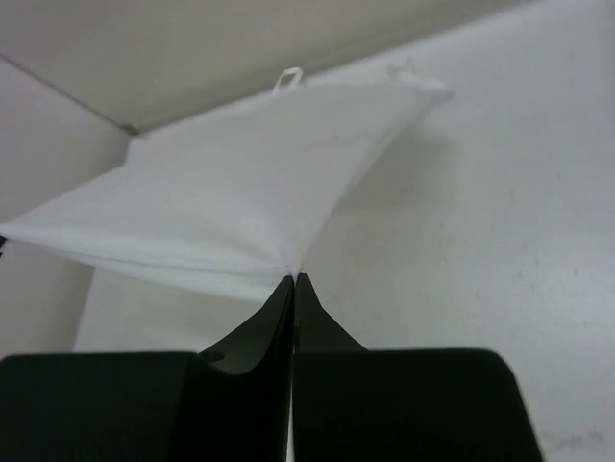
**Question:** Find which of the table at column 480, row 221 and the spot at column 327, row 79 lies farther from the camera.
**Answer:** The spot at column 327, row 79 is the more distant one.

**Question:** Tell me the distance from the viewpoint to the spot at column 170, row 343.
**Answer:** Its depth is about 60.4cm.

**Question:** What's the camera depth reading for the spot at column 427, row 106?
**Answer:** 49.3cm.

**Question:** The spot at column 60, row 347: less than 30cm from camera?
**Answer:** No

